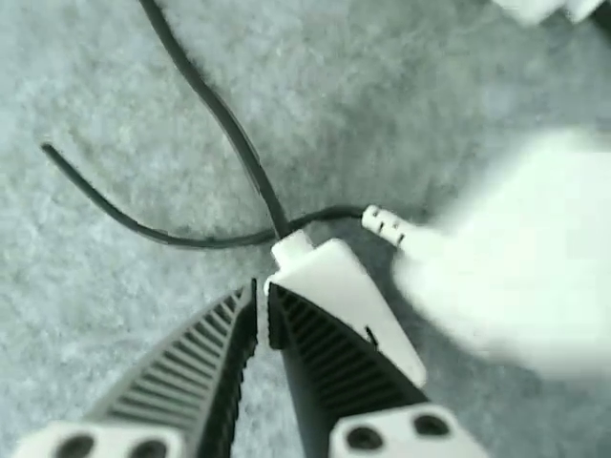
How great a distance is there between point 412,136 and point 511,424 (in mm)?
86

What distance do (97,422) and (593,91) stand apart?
0.464 feet

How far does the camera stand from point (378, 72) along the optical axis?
13.0 cm

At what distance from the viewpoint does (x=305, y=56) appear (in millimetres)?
134

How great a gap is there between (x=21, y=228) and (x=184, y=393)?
11.5cm

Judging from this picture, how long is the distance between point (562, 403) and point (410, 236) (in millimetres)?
62

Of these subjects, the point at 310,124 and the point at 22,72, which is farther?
the point at 22,72

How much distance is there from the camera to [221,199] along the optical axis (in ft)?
0.466

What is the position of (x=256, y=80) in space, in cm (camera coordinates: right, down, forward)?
(-1.2, -4.6, 13.8)

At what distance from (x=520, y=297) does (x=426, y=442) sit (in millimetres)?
50

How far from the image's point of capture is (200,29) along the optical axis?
14.2 cm

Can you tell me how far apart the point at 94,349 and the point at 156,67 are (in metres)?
0.101

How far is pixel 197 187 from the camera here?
0.144 meters

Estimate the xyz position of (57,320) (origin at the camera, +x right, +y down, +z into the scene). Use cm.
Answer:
(-8.6, 3.5, 15.8)

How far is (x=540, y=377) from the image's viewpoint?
0.120 meters

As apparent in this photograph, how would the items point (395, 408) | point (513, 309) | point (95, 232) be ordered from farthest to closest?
point (95, 232) → point (513, 309) → point (395, 408)

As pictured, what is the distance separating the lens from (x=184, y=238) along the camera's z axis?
14.5 centimetres

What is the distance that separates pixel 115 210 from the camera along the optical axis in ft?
0.489

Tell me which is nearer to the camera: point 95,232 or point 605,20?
point 605,20

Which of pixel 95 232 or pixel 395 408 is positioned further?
pixel 95 232

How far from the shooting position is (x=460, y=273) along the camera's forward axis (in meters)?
0.108

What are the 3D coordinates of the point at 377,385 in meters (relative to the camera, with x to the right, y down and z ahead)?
(0.016, 0.032, 0.086)

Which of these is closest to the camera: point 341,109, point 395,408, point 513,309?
point 395,408
